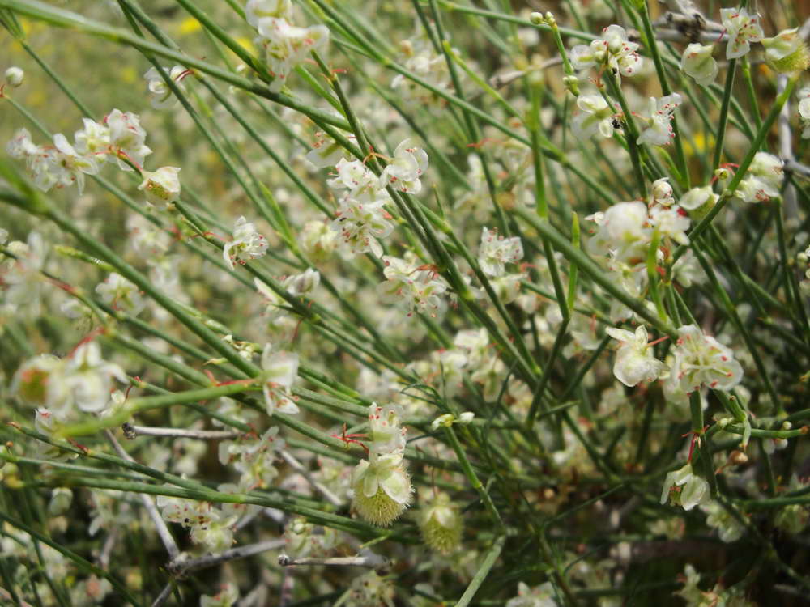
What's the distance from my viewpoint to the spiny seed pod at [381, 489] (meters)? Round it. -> 0.18 m
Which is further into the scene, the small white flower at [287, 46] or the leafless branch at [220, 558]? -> the leafless branch
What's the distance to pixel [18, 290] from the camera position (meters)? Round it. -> 0.15 m
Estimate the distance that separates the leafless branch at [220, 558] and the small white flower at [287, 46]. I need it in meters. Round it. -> 0.10 m
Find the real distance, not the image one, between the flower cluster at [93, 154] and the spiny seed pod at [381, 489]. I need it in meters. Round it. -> 0.08 m
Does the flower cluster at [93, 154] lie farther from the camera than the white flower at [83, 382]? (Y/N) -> Y
